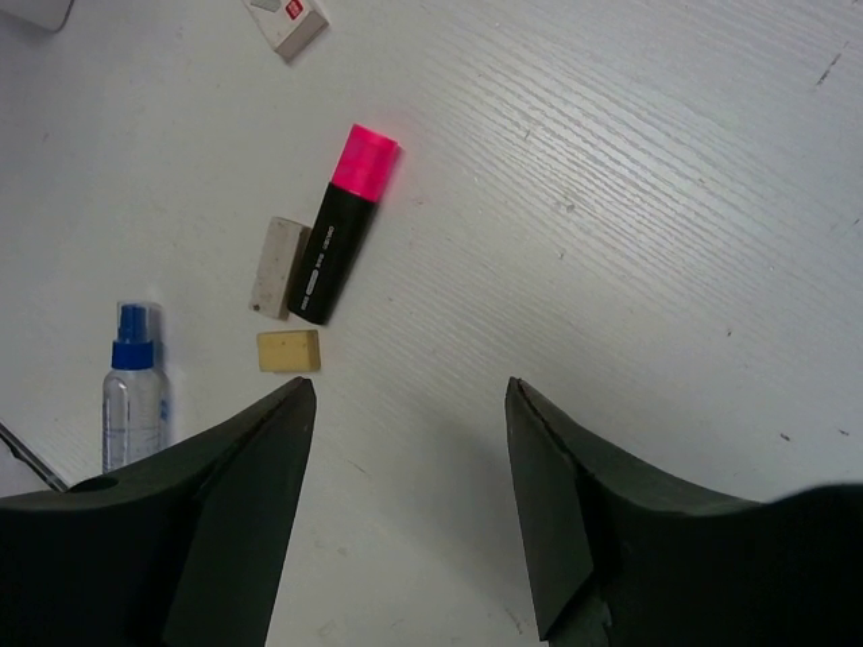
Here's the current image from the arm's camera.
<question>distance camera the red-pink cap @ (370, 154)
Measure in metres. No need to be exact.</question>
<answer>The red-pink cap @ (370, 154) appears at a camera distance of 0.26 m.</answer>
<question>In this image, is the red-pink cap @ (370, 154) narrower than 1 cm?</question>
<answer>no</answer>
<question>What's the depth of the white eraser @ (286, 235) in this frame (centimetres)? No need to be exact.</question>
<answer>The z-distance from the camera to the white eraser @ (286, 235) is 29 cm.</answer>
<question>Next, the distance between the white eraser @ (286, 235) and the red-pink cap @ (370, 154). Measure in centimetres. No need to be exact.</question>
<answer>Between the white eraser @ (286, 235) and the red-pink cap @ (370, 154), the distance is 6 cm.</answer>
